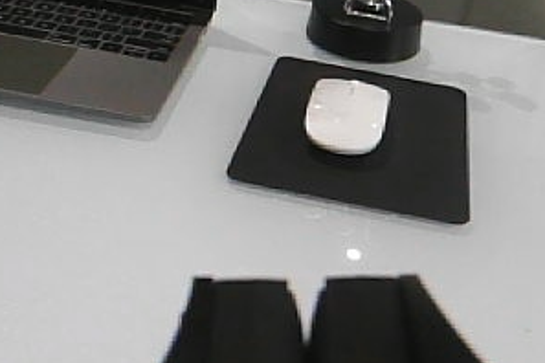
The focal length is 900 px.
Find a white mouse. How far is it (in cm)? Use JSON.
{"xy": [347, 109], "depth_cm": 65.8}
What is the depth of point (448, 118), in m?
0.72
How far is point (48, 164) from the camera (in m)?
0.59
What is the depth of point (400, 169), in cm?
63.6
